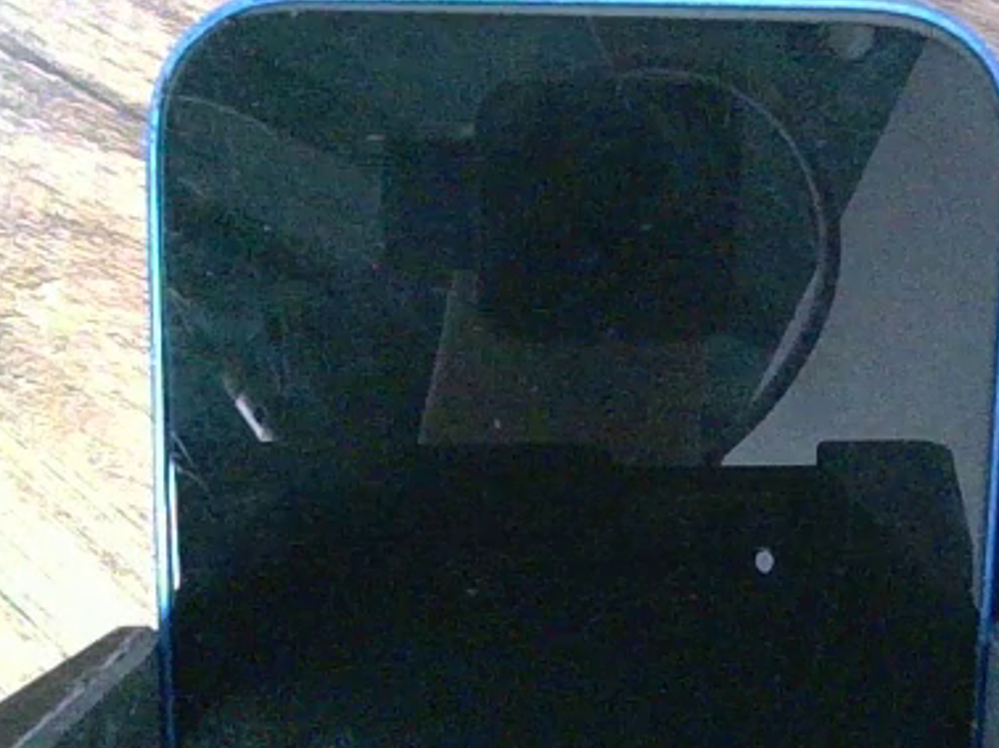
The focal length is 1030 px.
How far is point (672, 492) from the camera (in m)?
0.085
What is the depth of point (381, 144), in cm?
8.3
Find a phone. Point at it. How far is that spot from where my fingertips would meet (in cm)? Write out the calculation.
Where the fingertips would meet: at (574, 694), depth ≈ 9.5 cm
Phone: at (582, 310), depth ≈ 8.4 cm
Forward = object depth - fingertip depth = 8.4 - 9.5 = -1.1 cm
Right of the fingertips ≈ 0.0 cm
Down from the fingertips ≈ -3.5 cm
Total distance = √(forward² + right² + down²) = √((-1.1)² + 0.0² + (-3.5)²) = 3.7 cm
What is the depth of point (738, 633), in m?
0.086
